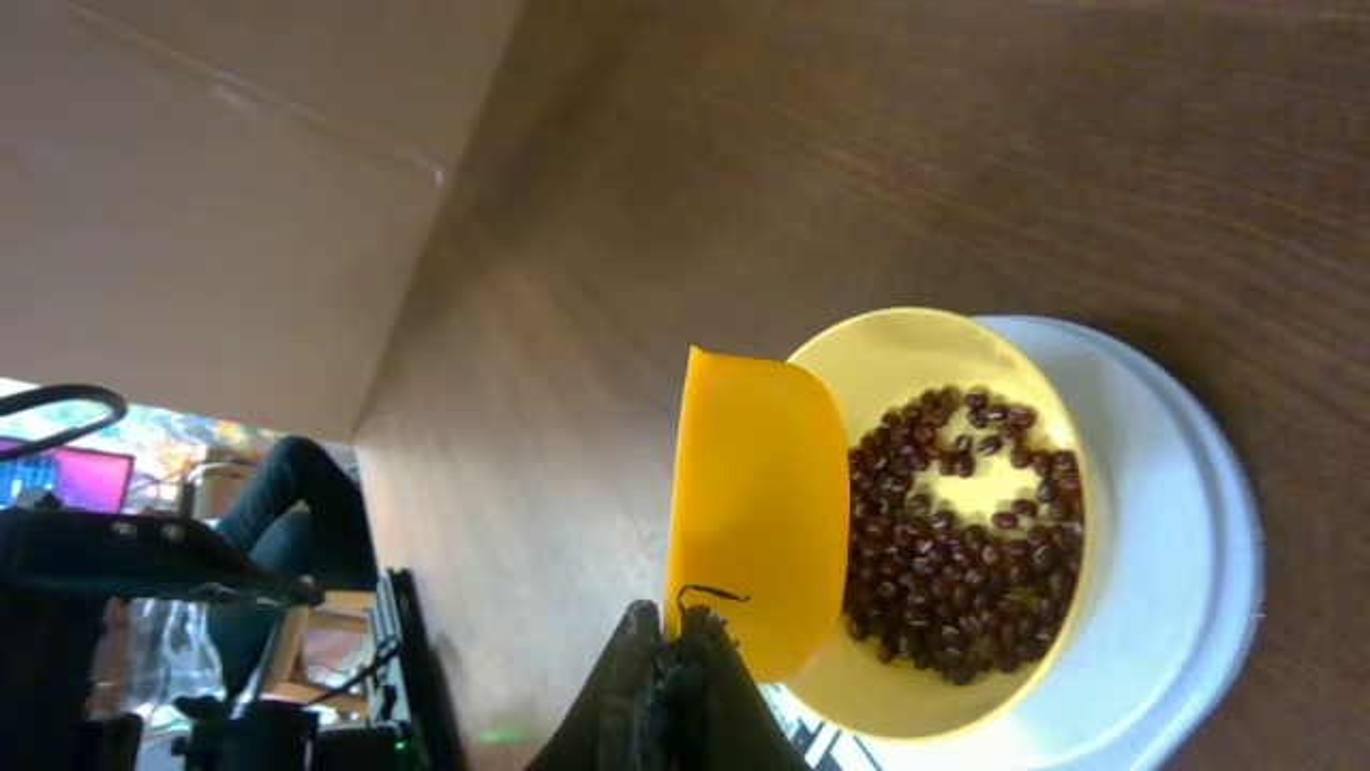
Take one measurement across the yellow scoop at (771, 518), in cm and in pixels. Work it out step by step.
Physical span ≈ 3.1 cm
Opposite edges: (674, 511), (847, 525)
Apparent span = √((847 - 674)² + (525 - 511)²) = 174 px
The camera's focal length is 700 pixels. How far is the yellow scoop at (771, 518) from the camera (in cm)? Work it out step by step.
Distance from the camera = focal length · physical span / apparent span = 700 · 3.1 / 174 = 12.5 cm
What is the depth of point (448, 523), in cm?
63.8
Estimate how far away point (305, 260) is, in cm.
86.5
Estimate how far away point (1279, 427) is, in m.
0.20
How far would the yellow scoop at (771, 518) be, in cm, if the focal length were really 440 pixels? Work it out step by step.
Distance from the camera = focal length · physical span / apparent span = 440 · 3.1 / 174 = 7.8 cm
